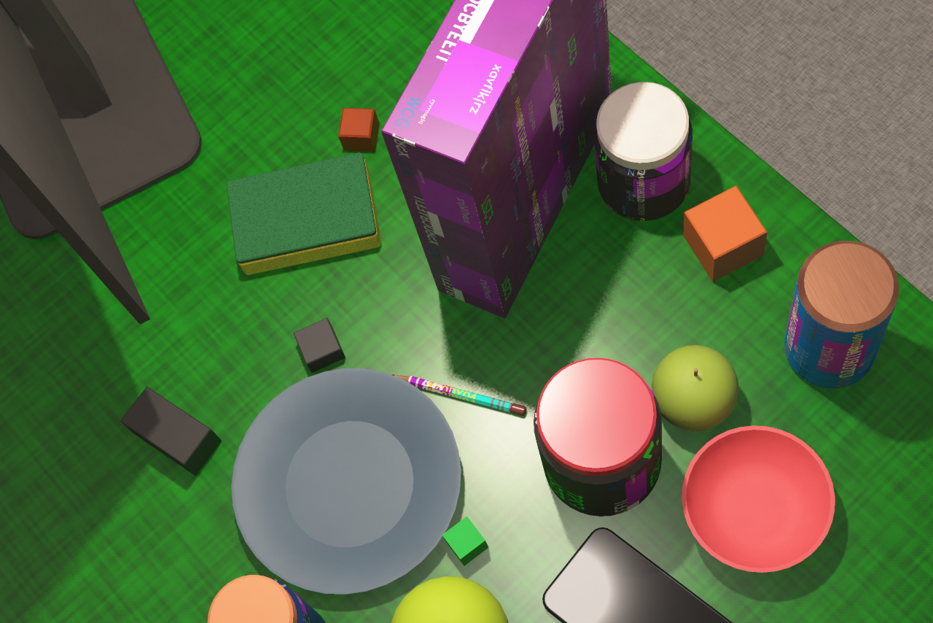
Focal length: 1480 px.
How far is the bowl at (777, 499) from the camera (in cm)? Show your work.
True span ~ 10.4 cm
Opposite edges: (682, 499), (834, 499)
Span in the image = 834 - 682 = 152 px
Depth = focal length * true span / span in the image = 1480 * 10.4 / 152 = 101.3 cm
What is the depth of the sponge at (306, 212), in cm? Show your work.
True span ~ 11.3 cm
Opposite edges: (232, 229), (373, 198)
Span in the image = sqrt((373 - 232)**2 + (229 - 198)**2) = 144 px
Depth = focal length * true span / span in the image = 1480 * 11.3 / 144 = 116.1 cm
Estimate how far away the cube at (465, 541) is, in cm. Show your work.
True span ~ 2.7 cm
Opposite edges: (454, 525), (476, 556)
Span in the image = sqrt((476 - 454)**2 + (556 - 525)**2) = 38 px
Depth = focal length * true span / span in the image = 1480 * 2.7 / 38 = 105.2 cm
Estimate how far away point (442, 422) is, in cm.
109.0
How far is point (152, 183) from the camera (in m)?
1.213
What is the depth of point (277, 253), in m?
1.148
